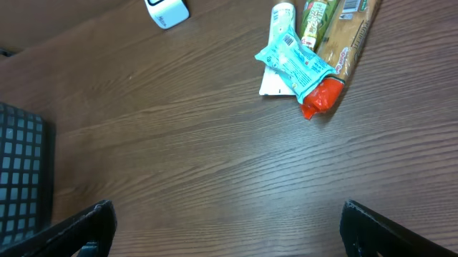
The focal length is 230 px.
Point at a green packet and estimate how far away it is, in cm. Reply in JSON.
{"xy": [322, 13], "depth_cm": 41.7}
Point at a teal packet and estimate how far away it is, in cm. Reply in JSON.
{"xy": [303, 68], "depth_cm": 40.0}
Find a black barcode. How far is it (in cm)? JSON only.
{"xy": [288, 39], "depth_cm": 41.1}
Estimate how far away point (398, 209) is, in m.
0.356
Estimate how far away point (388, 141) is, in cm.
38.0
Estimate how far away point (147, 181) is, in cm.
53.4
